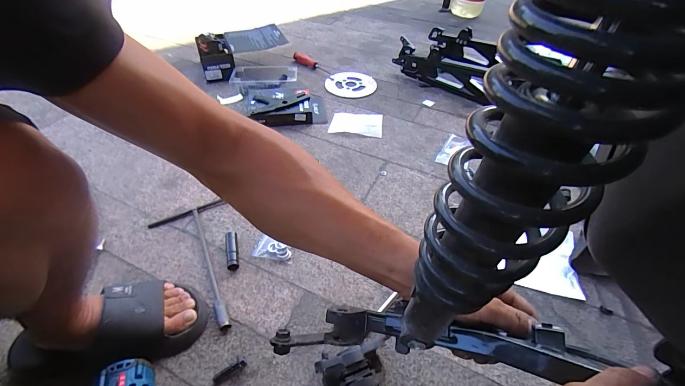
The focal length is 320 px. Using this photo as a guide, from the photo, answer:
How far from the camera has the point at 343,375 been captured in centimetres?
42.6

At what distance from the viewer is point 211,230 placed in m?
0.65

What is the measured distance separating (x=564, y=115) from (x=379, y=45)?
1348 millimetres

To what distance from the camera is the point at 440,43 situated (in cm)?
120.6

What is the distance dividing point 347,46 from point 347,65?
0.558 ft

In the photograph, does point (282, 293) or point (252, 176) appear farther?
point (282, 293)

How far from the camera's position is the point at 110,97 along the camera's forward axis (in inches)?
8.85

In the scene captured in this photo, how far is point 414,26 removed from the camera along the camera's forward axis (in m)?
1.47

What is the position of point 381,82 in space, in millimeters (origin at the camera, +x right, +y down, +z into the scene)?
(133, -381, 1103)

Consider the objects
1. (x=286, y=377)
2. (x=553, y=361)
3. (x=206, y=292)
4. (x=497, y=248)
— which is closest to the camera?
(x=497, y=248)

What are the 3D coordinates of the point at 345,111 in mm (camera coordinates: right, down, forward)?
(9, -243, 956)

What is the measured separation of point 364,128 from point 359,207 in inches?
24.73

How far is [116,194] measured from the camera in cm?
71.2

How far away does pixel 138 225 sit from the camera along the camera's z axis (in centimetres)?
64.8

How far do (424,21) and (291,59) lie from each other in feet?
2.50

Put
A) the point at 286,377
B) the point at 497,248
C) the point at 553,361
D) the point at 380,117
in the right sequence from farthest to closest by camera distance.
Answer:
1. the point at 380,117
2. the point at 286,377
3. the point at 553,361
4. the point at 497,248

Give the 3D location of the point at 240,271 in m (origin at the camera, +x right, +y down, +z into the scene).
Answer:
(-0.185, 0.144, 0.586)

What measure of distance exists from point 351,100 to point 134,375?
84.9 cm

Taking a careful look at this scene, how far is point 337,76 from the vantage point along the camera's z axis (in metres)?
1.10

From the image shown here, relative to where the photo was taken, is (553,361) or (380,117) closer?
(553,361)

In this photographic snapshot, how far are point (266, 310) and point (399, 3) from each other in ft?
5.54

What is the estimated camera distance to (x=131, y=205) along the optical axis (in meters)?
0.69

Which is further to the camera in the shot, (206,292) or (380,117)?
(380,117)
